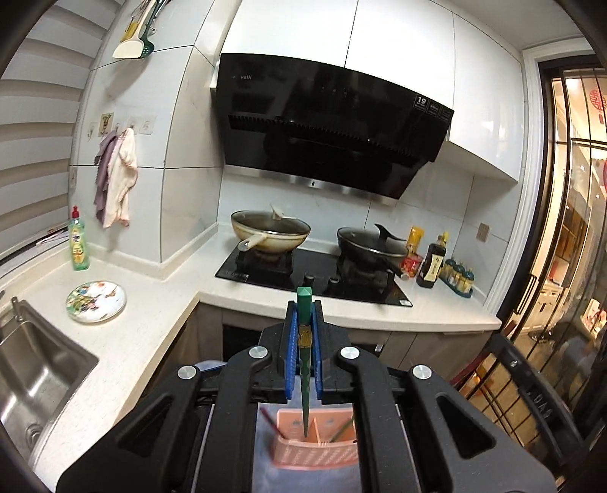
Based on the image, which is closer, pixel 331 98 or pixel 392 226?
pixel 331 98

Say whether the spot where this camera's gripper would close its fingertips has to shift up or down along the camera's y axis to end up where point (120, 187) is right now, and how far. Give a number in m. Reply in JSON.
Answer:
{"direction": "up", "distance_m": 0.214}

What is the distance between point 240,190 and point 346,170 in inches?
21.50

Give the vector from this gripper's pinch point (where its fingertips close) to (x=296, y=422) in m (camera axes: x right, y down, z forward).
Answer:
(-0.012, 0.248, 0.166)

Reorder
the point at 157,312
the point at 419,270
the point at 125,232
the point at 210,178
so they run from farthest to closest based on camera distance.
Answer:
the point at 419,270 → the point at 210,178 → the point at 125,232 → the point at 157,312

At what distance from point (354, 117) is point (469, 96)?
540 millimetres

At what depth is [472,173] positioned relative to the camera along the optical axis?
1.113m

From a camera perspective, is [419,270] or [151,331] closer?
[151,331]

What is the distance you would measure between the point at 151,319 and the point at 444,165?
1.521 metres

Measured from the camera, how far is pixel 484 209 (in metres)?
1.037

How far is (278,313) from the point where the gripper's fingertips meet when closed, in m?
0.595

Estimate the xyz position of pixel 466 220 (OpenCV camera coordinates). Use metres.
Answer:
(1.012, -0.161, 1.199)

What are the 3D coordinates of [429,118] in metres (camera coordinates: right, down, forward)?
(0.469, -0.476, 0.687)

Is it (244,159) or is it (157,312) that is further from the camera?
(244,159)

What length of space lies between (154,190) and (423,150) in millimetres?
959

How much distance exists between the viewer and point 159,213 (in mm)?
600

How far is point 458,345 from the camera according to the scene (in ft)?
2.670

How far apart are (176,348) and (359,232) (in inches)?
32.04

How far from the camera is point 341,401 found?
6.3 centimetres

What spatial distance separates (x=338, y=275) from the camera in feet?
3.233

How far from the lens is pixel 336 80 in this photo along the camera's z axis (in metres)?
0.645

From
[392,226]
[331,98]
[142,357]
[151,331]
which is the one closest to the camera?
[142,357]

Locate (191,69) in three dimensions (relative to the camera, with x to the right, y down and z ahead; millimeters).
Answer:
(-342, -535, 493)

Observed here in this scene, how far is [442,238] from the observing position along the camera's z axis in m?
1.001

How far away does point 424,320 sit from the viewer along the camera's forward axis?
748mm

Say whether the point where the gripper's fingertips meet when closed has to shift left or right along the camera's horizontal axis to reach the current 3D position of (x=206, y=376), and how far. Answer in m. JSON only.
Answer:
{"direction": "left", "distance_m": 0.033}

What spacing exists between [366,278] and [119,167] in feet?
3.317
